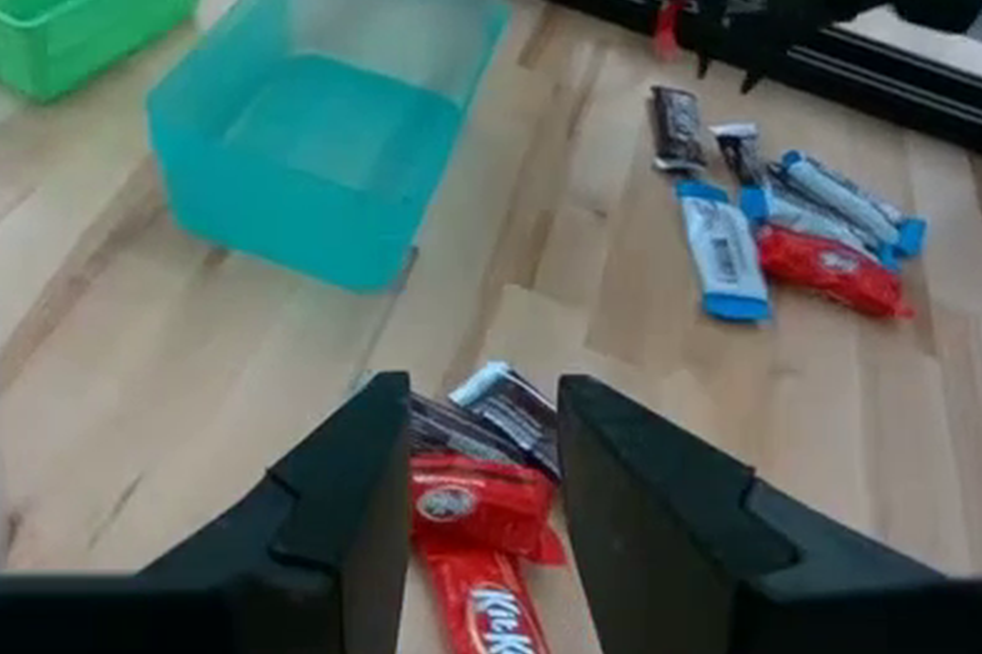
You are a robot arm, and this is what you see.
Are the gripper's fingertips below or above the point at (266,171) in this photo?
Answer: Below
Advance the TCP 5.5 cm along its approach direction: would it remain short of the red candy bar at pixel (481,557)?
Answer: Yes
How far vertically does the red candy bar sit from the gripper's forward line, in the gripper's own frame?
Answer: Down: 14 cm
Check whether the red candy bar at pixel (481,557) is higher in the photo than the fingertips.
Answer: No
